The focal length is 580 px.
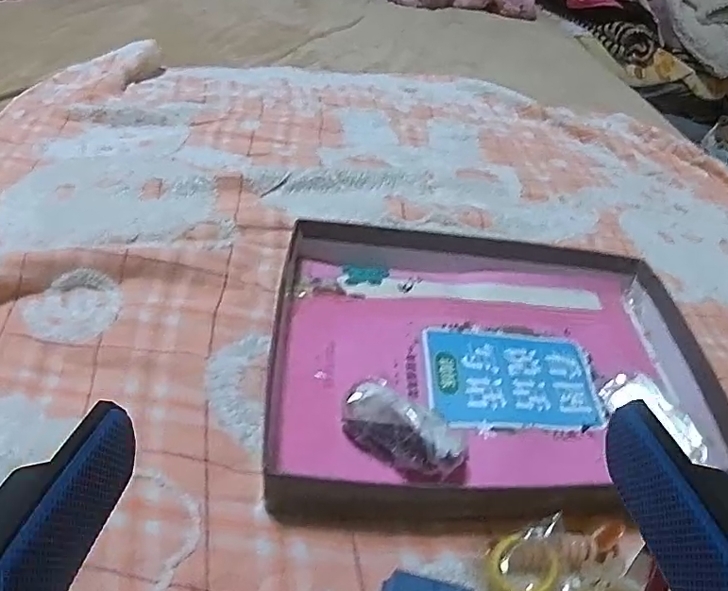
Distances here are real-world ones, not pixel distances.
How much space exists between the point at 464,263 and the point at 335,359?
0.491 feet

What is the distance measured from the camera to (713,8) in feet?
4.71

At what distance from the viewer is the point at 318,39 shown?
1010 mm

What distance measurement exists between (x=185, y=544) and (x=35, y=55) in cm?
89.4

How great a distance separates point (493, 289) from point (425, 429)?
186mm

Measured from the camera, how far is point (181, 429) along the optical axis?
0.32 metres

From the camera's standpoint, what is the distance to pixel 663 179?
28.37 inches

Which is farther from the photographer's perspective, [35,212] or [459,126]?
[459,126]

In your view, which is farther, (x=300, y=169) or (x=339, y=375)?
(x=300, y=169)

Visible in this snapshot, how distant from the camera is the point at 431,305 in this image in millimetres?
440

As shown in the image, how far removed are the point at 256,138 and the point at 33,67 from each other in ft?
1.52

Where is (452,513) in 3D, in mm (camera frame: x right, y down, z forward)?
(47, 118, 296)

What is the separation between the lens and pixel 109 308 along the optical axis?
1.265ft

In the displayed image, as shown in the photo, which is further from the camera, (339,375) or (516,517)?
(339,375)

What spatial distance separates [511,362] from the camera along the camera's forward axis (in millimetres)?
401

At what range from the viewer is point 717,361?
0.43 m

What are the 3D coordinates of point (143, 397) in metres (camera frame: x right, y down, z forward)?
(-0.135, 0.065, 0.338)
